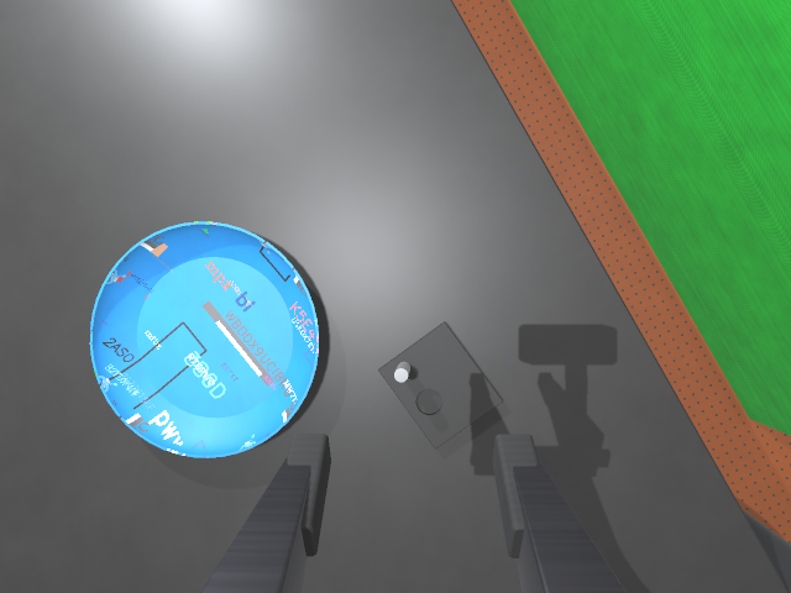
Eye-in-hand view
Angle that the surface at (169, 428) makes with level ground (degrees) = 37
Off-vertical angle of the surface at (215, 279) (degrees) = 90
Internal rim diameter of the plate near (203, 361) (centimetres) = 20
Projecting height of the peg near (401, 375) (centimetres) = 4
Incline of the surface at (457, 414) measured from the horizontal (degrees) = 0
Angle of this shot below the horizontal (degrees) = 85
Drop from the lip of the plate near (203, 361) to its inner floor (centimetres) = 2
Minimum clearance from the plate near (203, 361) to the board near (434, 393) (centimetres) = 5
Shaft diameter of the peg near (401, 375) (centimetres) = 1
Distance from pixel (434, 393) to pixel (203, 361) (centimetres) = 21
